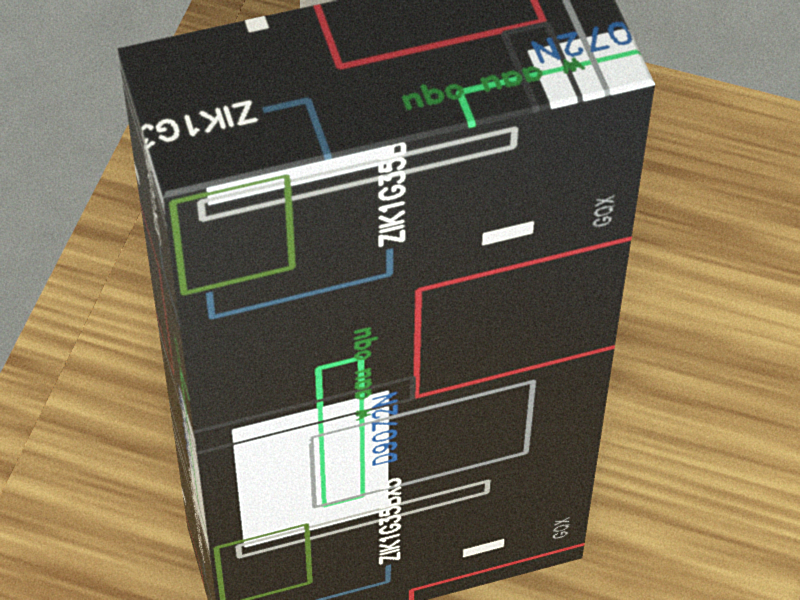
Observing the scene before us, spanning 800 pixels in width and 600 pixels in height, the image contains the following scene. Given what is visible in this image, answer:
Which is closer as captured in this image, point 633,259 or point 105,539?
point 105,539

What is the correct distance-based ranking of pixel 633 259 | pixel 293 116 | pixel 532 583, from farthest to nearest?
1. pixel 633 259
2. pixel 532 583
3. pixel 293 116

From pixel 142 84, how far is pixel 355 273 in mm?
58

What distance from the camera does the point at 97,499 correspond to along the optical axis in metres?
0.596

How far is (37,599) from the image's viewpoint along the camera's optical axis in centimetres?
57.9

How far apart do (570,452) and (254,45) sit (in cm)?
15.1

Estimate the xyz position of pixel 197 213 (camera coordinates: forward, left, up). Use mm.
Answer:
(420, 38, 16)

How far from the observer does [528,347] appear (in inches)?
19.43

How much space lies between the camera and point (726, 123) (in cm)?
67.0

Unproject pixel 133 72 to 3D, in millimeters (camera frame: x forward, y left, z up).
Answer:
(430, 51, 43)

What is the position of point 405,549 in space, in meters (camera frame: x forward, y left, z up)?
(0.553, -0.001, -0.061)

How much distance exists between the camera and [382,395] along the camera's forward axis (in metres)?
0.492

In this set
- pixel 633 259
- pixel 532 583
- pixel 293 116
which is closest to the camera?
pixel 293 116

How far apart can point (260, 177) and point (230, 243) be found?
0.019 metres

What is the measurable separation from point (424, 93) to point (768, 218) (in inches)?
9.67

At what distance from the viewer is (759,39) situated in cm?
233.5

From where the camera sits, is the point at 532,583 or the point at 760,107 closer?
the point at 532,583

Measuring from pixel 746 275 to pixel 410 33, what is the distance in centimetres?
22.9

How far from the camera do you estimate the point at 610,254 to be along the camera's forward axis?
473mm

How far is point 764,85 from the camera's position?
2300mm

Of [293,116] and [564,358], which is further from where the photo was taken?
[564,358]

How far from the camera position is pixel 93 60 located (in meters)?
2.313

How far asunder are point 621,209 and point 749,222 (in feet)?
0.645
